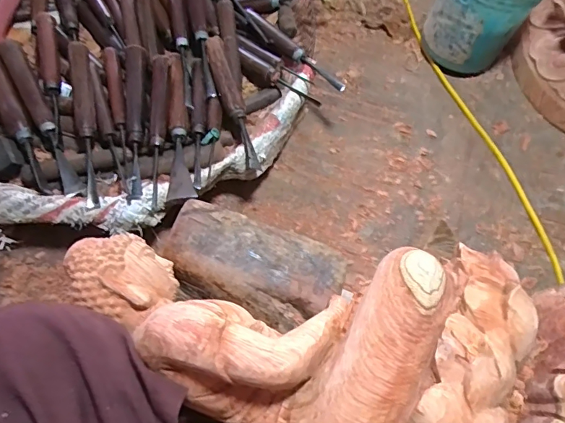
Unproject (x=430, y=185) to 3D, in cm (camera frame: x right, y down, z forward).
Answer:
(18.0, -3.2, 55.1)

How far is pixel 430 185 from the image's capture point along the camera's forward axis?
55.0 centimetres

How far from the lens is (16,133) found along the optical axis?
48.1 cm

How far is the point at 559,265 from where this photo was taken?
20.40 inches

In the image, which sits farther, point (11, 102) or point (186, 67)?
point (186, 67)

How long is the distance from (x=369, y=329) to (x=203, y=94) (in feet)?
1.159

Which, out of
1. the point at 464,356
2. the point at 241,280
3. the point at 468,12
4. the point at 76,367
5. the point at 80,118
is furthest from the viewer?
the point at 468,12

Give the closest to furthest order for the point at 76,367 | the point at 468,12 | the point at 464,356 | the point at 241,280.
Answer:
the point at 464,356, the point at 76,367, the point at 241,280, the point at 468,12

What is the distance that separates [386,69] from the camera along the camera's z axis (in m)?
0.620

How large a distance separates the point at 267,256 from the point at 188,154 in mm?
163

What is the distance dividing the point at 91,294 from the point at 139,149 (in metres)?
0.204

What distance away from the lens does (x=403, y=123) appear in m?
0.586

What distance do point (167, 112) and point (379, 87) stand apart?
286 mm

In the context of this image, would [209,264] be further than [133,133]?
No

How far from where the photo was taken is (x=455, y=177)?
0.564 metres

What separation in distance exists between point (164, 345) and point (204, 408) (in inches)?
2.15

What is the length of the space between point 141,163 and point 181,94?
0.298 ft

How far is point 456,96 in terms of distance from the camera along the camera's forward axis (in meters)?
0.605

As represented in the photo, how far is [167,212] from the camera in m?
0.481

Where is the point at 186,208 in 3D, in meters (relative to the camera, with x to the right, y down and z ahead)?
(-0.091, -0.003, 0.427)

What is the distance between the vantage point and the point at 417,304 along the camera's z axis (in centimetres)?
26.6

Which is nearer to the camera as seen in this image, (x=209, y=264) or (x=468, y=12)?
(x=209, y=264)

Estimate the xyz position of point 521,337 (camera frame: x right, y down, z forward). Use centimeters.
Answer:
(13.4, 7.1, 25.4)
